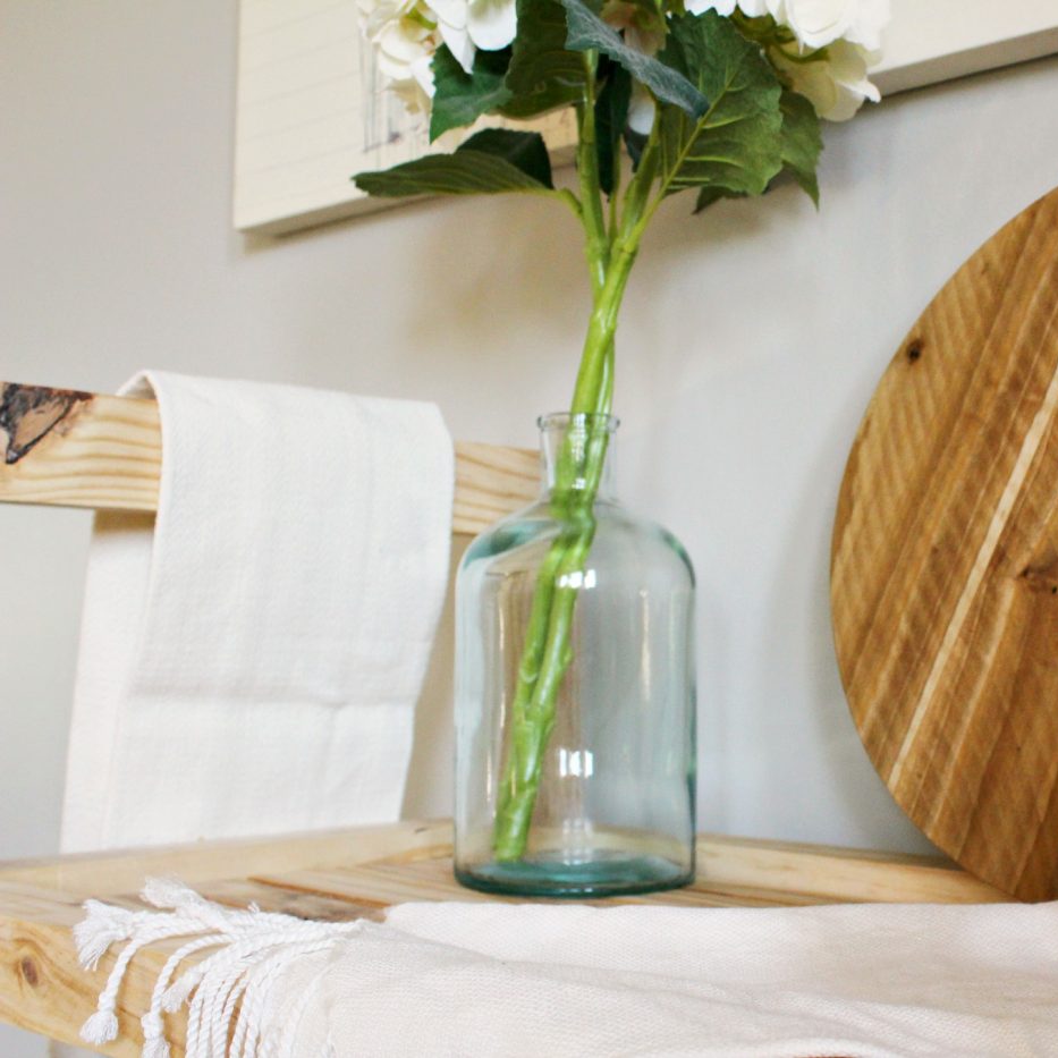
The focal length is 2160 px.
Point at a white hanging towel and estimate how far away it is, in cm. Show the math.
Location: (261, 620)
Opposite edges: (166, 839), (352, 396)
Size in pixels = sqrt((352 - 166)^2 + (839 - 396)^2) = 480 px
Physical size: about 21.0 cm
Distance from the camera = focal length * physical size / size in pixels = 2160 * 21.0 / 480 = 94.5 cm
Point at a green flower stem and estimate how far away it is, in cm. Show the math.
Location: (560, 566)
Opposite edges: (508, 856), (646, 213)
Size in pixels = sqrt((646 - 508)^2 + (856 - 213)^2) = 658 px
Physical size: about 27.6 cm
Distance from the camera = focal length * physical size / size in pixels = 2160 * 27.6 / 658 = 90.6 cm
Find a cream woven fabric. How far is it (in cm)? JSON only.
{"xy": [790, 985], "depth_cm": 72.5}
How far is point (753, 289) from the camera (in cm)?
101.5
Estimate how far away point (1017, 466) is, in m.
0.864
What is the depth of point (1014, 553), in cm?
86.0
